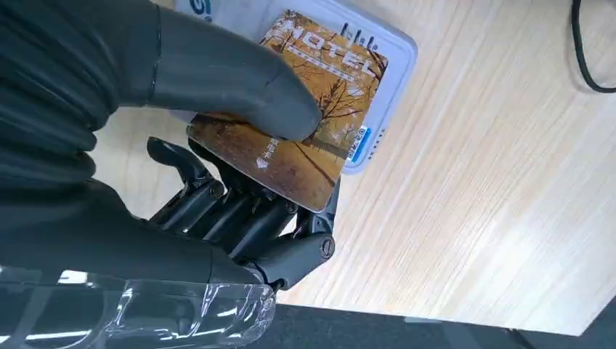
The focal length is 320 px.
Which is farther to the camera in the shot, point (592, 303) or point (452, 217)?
point (592, 303)

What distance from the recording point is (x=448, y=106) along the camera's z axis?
212 millimetres

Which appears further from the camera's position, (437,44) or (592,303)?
(592,303)

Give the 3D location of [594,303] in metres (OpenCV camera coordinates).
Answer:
(0.327, 0.144, 0.356)

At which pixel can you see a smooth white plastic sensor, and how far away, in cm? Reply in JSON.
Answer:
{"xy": [400, 59], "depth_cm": 16.5}

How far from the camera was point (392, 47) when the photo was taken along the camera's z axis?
16.1 cm

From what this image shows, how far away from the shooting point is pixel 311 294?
242mm

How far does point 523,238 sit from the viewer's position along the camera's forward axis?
0.282 m

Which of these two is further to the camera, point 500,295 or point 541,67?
point 500,295

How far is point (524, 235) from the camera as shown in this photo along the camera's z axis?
0.280 metres

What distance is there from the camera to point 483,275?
0.287 meters

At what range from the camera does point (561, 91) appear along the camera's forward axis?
22.9cm

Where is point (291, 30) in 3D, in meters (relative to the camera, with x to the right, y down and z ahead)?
(-0.007, -0.063, 0.135)

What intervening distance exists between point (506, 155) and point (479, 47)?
0.288 ft

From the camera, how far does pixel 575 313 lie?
1.164 feet

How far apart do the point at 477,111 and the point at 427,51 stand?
0.198 feet

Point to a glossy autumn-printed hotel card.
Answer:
[319,109]

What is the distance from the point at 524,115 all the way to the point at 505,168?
0.042 m

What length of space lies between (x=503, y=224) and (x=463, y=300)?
8.3 cm
